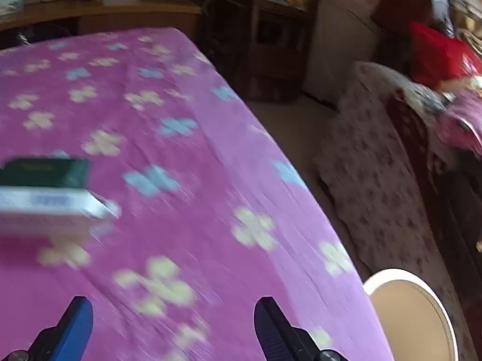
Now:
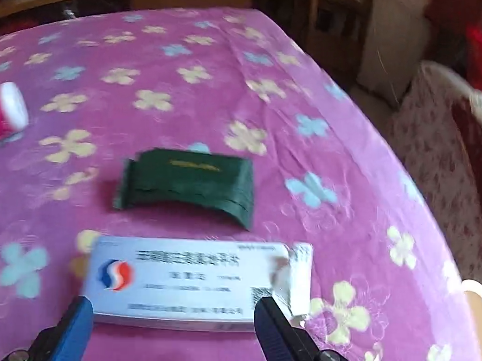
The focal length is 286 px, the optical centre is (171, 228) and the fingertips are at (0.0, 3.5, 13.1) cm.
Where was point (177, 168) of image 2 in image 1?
[26, 172]
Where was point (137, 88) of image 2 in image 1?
[31, 111]
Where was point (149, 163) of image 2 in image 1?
[10, 169]
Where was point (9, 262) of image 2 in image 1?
out of view
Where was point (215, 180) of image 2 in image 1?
[49, 178]
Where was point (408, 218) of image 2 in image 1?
[273, 201]
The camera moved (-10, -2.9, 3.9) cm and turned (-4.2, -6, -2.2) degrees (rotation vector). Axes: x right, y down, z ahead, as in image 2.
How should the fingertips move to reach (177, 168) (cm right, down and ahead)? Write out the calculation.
Same point in image 1: (26, 172)
Lens distortion: too large to triangulate
Estimated depth ~ 18.0 cm
Right of the camera = (x - centre x) * depth / focal length = (177 - 171) * 18.0 / 286 = 0.4 cm
Down from the camera = (y - centre y) * depth / focal length = (168 - 228) * 18.0 / 286 = -3.8 cm
From the fingertips = (right, down, depth) - fingertips = (0.4, -3.8, 18.0) - (0.0, 3.5, 13.1) = (0.4, -7.3, 4.9) cm
Between the fingers? no
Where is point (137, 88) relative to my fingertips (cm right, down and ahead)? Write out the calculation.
Same point in image 1: (31, 111)
Lens distortion: too large to triangulate
Estimated depth ~ 26.8 cm
Right of the camera ~ -3.5 cm
Down from the camera ~ -14.4 cm
From the fingertips = (right, down, depth) - fingertips = (-3.5, -14.4, 26.8) - (0.0, 3.5, 13.1) = (-3.5, -17.9, 13.7) cm
Between the fingers? no
